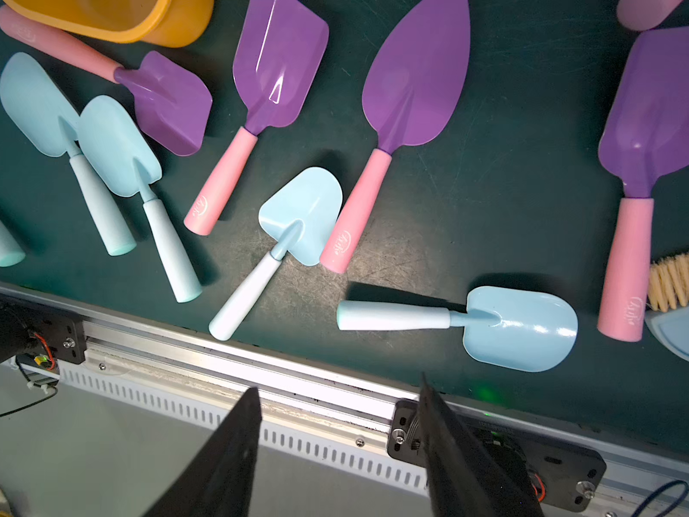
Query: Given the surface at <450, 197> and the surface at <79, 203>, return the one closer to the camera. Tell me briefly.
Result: the surface at <450, 197>
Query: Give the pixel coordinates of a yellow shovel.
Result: This image doesn't seem to have a yellow shovel in it.
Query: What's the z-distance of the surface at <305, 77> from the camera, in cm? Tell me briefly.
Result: Roughly 22.4 cm.
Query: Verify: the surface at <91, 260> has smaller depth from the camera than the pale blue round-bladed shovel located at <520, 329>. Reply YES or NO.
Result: NO
